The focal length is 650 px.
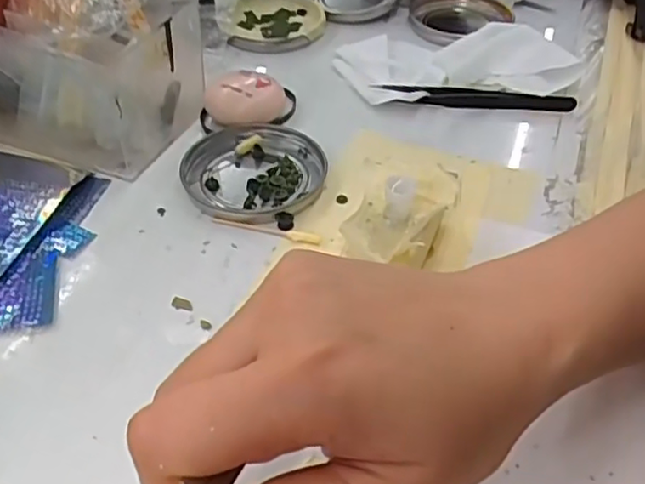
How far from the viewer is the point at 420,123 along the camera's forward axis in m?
0.419

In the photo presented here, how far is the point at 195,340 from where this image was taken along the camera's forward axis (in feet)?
0.940

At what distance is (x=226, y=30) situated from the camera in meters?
0.481

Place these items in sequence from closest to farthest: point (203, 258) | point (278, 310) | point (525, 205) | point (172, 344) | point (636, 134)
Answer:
point (278, 310) < point (172, 344) < point (203, 258) < point (525, 205) < point (636, 134)

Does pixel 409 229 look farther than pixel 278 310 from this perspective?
Yes

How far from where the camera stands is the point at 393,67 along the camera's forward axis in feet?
1.470

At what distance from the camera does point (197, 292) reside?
0.306 metres

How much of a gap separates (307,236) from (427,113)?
0.471 ft

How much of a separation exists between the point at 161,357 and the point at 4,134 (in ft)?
0.647

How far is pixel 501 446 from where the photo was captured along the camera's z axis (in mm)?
184

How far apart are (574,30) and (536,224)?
0.242 metres

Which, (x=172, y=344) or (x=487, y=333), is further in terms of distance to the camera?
(x=172, y=344)

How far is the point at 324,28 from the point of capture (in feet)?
1.628

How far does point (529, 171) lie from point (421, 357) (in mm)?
242

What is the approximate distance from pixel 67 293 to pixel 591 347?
0.225 metres

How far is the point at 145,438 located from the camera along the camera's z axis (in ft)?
0.511

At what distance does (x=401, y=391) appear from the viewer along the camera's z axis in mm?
161

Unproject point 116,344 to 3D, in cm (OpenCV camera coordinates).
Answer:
(-9.0, 4.5, 28.4)

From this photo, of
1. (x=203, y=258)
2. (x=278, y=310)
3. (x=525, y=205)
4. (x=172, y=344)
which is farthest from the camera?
(x=525, y=205)

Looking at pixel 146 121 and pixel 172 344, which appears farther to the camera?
pixel 146 121

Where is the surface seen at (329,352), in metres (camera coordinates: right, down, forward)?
(0.002, 0.027, 0.158)

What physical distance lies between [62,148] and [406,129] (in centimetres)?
20.5

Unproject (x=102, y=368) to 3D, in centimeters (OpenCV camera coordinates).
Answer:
(-9.3, 5.3, 27.4)
